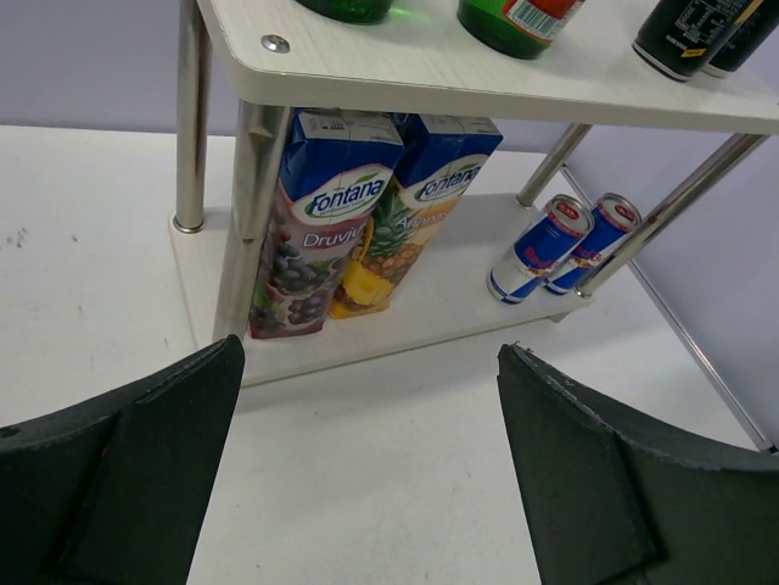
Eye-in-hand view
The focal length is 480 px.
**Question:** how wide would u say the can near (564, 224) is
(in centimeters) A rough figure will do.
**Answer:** Around 5 cm across.

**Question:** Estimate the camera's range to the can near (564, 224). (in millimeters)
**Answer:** That's 471 mm.

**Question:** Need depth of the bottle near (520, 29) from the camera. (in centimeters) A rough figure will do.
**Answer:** About 26 cm.

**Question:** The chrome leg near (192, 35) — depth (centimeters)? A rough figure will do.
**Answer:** About 33 cm.

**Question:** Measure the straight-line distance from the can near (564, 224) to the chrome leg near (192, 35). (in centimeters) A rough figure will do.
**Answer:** About 36 cm.

